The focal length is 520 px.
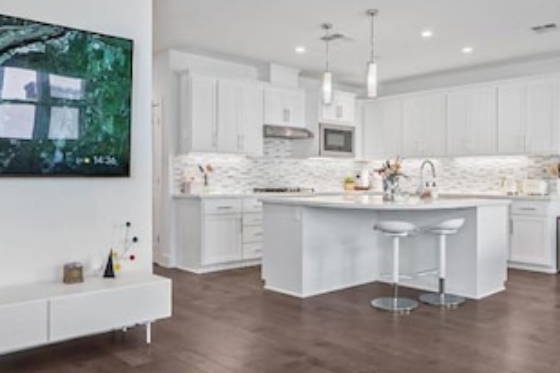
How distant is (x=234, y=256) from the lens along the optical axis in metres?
6.69

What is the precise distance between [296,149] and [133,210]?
4116 millimetres

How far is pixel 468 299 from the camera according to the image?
190 inches

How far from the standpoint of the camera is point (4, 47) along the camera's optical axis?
3565mm

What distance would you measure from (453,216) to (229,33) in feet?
10.5

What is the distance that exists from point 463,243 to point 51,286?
11.5 feet

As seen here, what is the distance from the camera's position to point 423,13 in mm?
5015

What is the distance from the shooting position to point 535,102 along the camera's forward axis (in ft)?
21.6

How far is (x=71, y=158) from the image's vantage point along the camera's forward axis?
3852 mm

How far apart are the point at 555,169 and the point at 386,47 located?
2764 millimetres

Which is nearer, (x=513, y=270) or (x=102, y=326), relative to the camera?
(x=102, y=326)

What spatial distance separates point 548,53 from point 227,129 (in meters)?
4.31

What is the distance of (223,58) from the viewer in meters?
7.15

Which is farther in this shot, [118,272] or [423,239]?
[423,239]

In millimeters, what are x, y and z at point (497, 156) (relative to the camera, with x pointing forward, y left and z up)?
(7222, -3147, 433)

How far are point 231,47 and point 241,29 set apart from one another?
857 millimetres

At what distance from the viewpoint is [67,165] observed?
3837 mm

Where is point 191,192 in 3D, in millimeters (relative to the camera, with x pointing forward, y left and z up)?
(6848, 1090, -74)

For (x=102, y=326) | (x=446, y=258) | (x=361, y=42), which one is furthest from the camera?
(x=361, y=42)

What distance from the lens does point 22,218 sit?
3742 mm

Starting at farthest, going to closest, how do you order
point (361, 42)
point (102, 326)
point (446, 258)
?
point (361, 42) → point (446, 258) → point (102, 326)

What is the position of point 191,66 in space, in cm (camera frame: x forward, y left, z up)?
(690, 111, 156)
